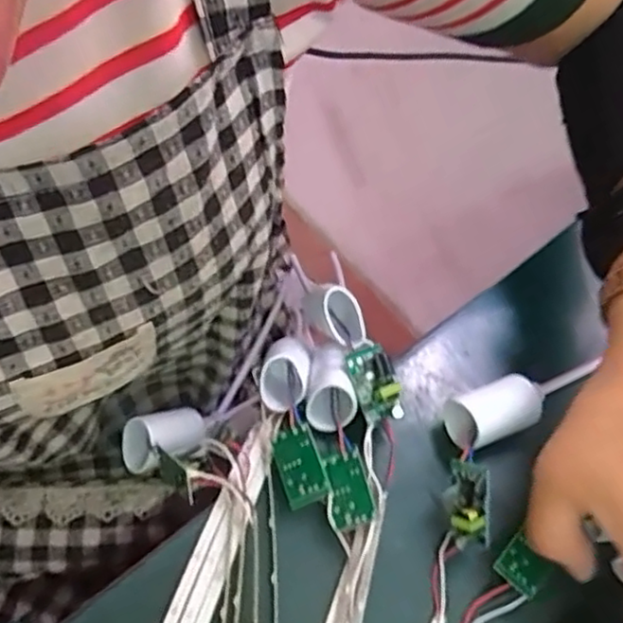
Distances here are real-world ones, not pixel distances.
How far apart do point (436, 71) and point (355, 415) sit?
0.601 metres

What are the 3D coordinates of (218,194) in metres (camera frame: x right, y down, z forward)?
(-0.038, -0.047, 0.269)

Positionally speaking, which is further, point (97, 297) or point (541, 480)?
point (541, 480)

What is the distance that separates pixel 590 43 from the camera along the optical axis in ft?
1.175

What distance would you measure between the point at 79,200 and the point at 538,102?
1.892ft

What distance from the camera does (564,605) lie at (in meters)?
0.309

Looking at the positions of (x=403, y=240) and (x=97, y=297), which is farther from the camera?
(x=403, y=240)

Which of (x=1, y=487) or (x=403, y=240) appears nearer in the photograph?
(x=1, y=487)

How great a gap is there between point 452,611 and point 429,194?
0.697 meters

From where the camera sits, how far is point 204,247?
0.273m

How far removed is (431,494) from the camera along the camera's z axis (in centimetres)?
34.1

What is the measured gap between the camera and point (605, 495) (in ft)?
0.882

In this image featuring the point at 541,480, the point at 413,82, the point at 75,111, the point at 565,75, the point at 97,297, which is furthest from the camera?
the point at 413,82

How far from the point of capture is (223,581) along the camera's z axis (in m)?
0.308

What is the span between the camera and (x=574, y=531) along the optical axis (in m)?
0.281

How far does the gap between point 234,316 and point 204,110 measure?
0.434 ft

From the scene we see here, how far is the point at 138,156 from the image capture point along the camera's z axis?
0.767 ft

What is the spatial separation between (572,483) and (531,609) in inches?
3.03

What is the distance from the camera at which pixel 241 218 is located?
0.285m

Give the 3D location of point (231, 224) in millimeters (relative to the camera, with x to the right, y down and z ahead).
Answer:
(-34, -36, 281)

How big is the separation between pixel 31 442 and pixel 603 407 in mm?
265

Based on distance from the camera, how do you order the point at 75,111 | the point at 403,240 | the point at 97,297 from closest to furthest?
the point at 75,111 → the point at 97,297 → the point at 403,240

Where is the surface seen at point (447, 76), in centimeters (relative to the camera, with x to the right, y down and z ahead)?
(16.2, -28.1, 79.9)
